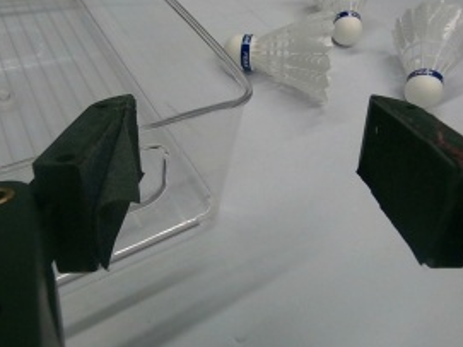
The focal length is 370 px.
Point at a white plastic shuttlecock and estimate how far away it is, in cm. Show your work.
Pixel: (434, 29)
Endpoints: (404, 83), (452, 3)
Apparent size = sqrt((452 - 404)^2 + (83 - 3)^2) = 93 px
Actual size ≈ 7.0 cm
Depth = focal length * actual size / apparent size = 370 * 7.0 / 93 = 27.8 cm
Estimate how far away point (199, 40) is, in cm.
15.8
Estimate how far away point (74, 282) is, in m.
0.149
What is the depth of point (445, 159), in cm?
7.6
